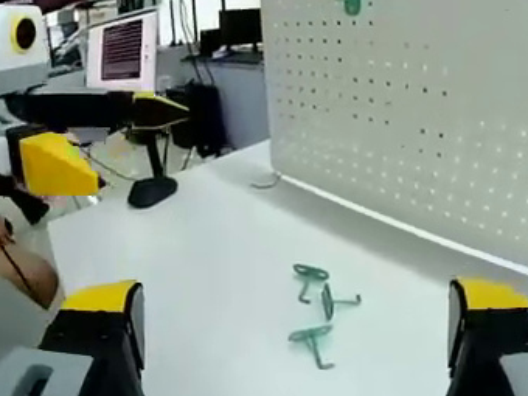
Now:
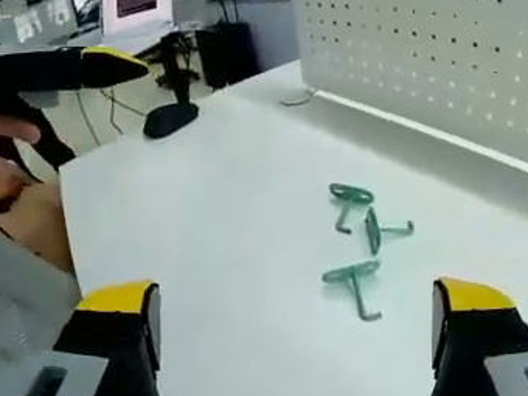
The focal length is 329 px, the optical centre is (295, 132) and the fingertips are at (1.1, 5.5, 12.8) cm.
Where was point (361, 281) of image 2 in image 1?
[318, 340]
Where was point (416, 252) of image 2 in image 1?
[363, 319]
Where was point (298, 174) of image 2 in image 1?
[264, 252]
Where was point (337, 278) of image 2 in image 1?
[299, 338]
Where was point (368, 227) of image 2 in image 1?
[324, 298]
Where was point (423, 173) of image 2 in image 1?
[370, 252]
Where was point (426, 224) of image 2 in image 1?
[371, 297]
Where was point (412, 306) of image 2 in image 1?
[360, 359]
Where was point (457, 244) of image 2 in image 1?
[396, 313]
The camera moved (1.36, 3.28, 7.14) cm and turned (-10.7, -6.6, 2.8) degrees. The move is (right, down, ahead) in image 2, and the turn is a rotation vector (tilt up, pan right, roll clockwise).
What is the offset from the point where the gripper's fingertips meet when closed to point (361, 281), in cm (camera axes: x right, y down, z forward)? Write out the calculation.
In image 1: (318, 340)
Lens distortion: too large to triangulate
Estimated depth ≈ 23.1 cm
Right of the camera ≈ 5.0 cm
Down from the camera ≈ 11.4 cm
Offset = (right, down, depth) - fingertips = (5.0, 11.4, 23.1) - (1.1, 5.5, 12.8) = (3.9, 5.9, 10.3) cm
Between the fingers? no
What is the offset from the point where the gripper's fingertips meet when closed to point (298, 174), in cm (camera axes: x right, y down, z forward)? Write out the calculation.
In image 1: (264, 252)
Lens distortion: too large to triangulate
Estimated depth ≈ 36.3 cm
Right of the camera = (x - centre x) * depth / focal length = (298 - 295) * 36.3 / 329 = 0.3 cm
Down from the camera = (y - centre y) * depth / focal length = (174 - 132) * 36.3 / 329 = 4.6 cm
Offset = (right, down, depth) - fingertips = (0.3, 4.6, 36.3) - (1.1, 5.5, 12.8) = (-0.8, -0.9, 23.5) cm
Between the fingers? no
